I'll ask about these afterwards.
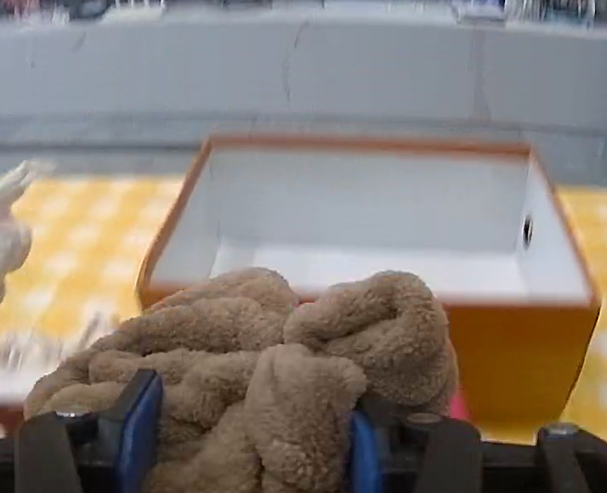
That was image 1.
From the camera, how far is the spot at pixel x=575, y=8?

1.7 m

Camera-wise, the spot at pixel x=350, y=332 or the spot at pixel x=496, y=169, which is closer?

The spot at pixel x=350, y=332

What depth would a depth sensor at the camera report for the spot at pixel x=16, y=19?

1.9 m

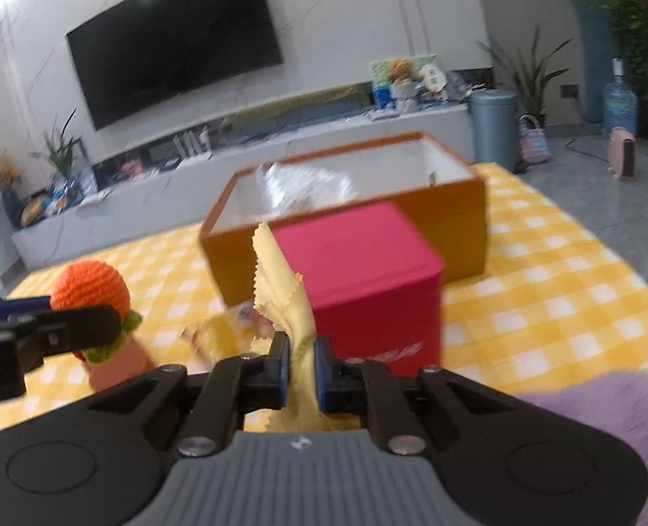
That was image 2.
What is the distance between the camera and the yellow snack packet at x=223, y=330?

0.3 m

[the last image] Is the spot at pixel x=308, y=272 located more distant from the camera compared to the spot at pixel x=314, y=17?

No

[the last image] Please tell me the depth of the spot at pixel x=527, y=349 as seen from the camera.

0.3 m

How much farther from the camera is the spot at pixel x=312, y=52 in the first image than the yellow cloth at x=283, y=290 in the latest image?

1.6 m

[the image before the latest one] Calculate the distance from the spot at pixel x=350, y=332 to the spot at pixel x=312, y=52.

1.7 m

